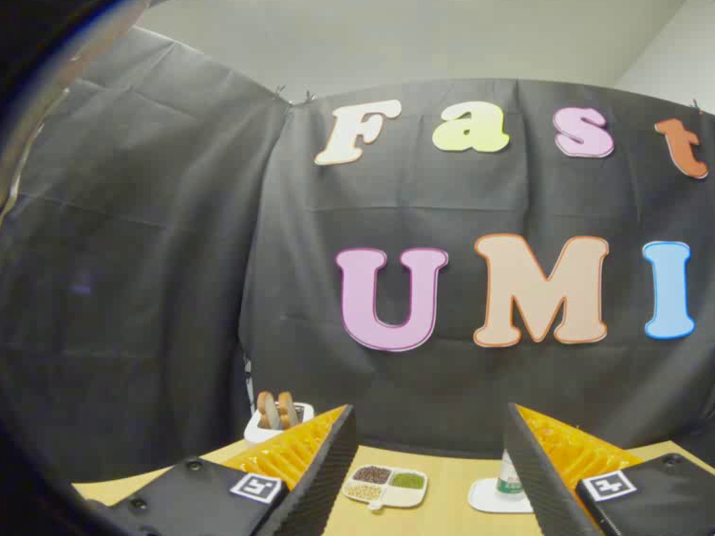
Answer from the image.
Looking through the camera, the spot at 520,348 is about 63.9 centimetres away.
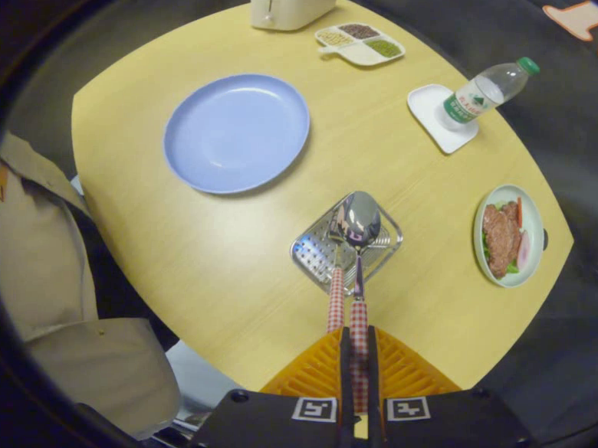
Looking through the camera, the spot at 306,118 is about 31.1 centimetres away.
